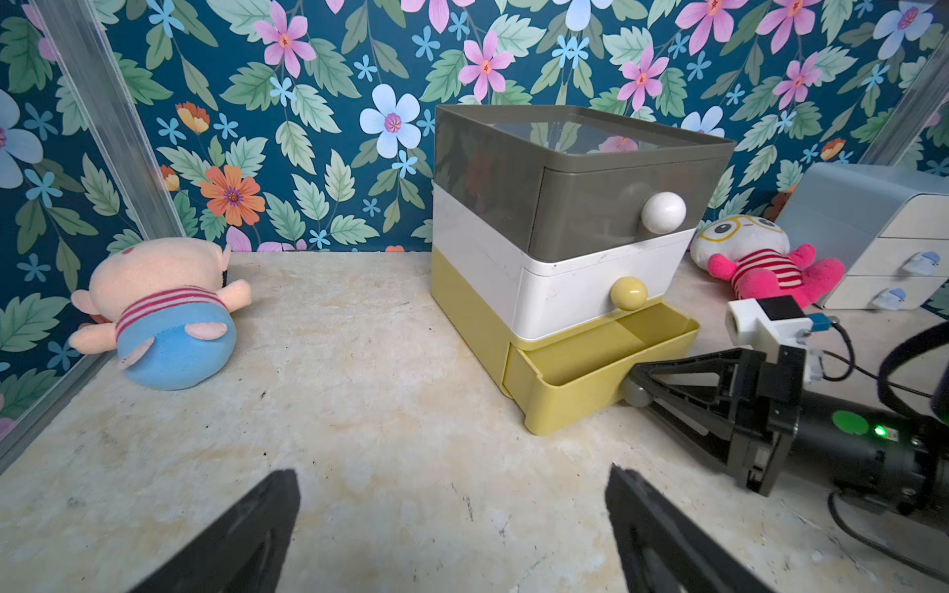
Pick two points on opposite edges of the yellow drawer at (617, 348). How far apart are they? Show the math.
Physical size: about 19.6 cm
Edges: (513, 398), (686, 316)
Size in pixels = sqrt((686 - 513)^2 + (398 - 316)^2) = 191 px
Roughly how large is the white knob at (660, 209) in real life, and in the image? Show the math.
Physical size: about 2.8 cm
Edges: (649, 198), (677, 227)
Size in pixels = sqrt((677 - 649)^2 + (227 - 198)^2) = 40 px
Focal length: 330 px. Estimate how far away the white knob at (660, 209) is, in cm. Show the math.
Distance = focal length * physical size / size in pixels = 330 * 2.8 / 40 = 23.1 cm
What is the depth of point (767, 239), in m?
0.47
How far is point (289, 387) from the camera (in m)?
0.32
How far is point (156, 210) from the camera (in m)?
0.49
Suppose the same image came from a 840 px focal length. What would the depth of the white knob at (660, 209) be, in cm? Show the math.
Distance = focal length * physical size / size in pixels = 840 * 2.8 / 40 = 58.8 cm
